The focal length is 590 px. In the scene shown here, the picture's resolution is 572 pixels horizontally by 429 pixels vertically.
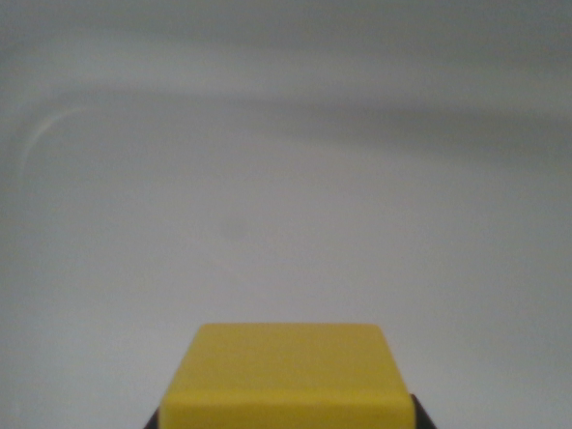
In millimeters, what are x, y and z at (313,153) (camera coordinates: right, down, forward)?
(14, -31, 302)

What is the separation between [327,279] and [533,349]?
0.115 m

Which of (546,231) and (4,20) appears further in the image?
(546,231)

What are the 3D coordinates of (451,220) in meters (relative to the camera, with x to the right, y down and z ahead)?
(0.086, 0.003, 0.305)

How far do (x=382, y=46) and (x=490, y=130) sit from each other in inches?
2.72

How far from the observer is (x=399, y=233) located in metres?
0.307

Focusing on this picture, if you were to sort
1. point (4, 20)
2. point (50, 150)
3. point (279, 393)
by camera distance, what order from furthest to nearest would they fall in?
point (50, 150) → point (4, 20) → point (279, 393)

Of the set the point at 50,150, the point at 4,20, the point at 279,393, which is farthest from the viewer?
the point at 50,150

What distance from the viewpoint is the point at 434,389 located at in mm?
318

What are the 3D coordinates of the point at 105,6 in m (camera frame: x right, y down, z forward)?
(-0.086, -0.100, 0.287)

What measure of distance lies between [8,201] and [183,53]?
0.118 meters

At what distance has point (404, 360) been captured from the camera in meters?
0.316

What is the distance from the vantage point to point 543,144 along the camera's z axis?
0.299m

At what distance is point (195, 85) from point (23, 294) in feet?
0.469

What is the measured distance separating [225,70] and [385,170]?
9.5 centimetres

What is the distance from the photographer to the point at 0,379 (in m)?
0.322

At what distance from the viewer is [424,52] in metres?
0.292

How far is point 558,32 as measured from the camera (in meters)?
0.290

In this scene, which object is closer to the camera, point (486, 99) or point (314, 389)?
point (314, 389)

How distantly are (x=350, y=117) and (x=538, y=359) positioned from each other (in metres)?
0.162

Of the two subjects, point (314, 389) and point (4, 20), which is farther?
point (4, 20)

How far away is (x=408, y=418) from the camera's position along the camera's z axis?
9.9 centimetres

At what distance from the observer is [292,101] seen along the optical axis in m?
0.298
